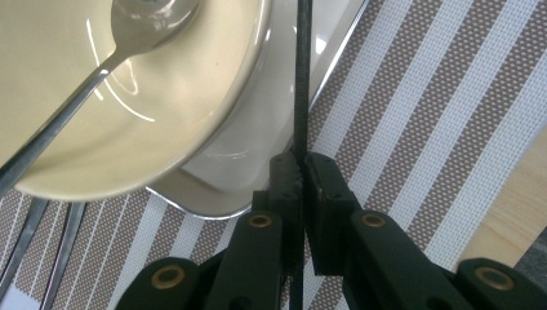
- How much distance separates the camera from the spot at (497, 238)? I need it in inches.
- Around 5.7 inches.
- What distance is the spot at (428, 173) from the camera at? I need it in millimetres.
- It's about 129 millimetres away.
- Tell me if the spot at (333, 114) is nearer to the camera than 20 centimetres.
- yes
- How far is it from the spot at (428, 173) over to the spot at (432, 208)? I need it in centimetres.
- Around 1.7 centimetres.
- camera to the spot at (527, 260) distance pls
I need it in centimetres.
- Maybe 14.3 centimetres.
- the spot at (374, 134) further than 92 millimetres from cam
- yes
